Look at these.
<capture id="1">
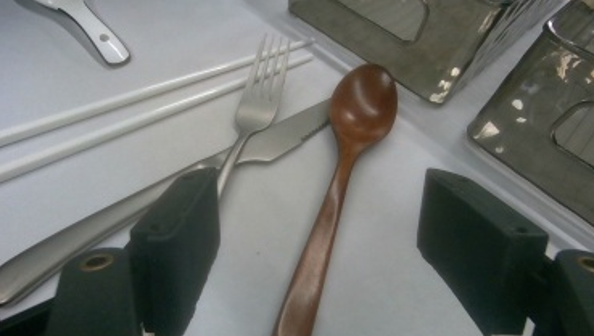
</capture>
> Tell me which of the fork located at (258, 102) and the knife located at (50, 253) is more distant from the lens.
the fork
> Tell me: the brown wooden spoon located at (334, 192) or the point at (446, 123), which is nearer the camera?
the brown wooden spoon located at (334, 192)
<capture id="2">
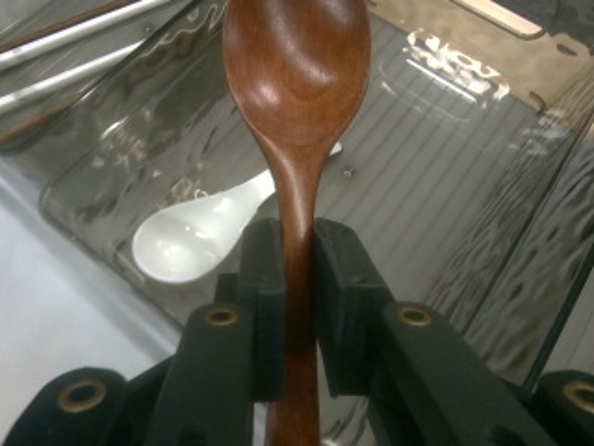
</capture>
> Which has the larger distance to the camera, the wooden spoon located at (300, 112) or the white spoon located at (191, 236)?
the white spoon
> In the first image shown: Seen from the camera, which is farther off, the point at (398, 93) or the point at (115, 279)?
the point at (398, 93)
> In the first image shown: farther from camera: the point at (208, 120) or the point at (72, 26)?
the point at (72, 26)
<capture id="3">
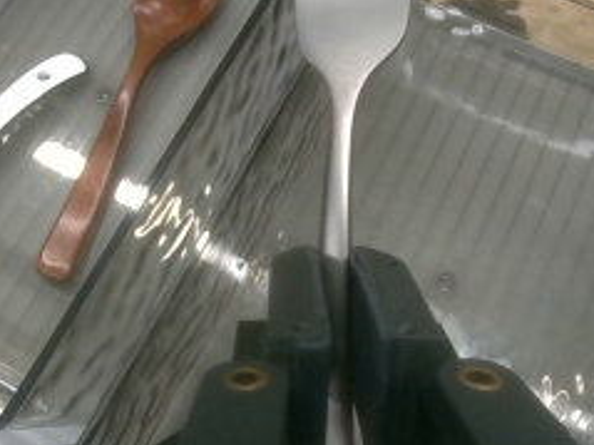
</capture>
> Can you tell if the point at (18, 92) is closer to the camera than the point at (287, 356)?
no
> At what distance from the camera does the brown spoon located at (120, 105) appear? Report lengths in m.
0.240 m
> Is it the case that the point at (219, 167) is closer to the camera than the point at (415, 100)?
yes
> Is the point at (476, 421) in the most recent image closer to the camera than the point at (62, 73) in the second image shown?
yes
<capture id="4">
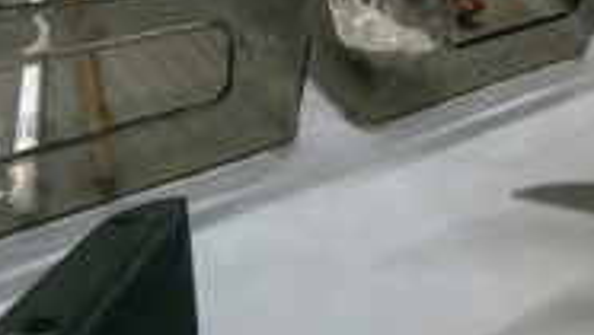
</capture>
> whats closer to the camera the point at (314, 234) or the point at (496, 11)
the point at (314, 234)
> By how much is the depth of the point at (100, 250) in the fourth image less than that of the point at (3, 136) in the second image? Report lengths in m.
0.141 m
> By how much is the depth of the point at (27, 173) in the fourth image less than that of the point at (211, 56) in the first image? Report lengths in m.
0.036 m
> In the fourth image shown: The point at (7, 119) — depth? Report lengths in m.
0.259 m
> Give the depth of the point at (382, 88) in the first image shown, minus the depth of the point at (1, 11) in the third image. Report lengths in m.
-0.052 m
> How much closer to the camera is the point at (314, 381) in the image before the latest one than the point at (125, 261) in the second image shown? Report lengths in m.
0.140 m
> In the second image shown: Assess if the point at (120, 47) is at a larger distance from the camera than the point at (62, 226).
yes
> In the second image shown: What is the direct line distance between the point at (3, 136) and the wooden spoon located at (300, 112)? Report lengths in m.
0.226 m
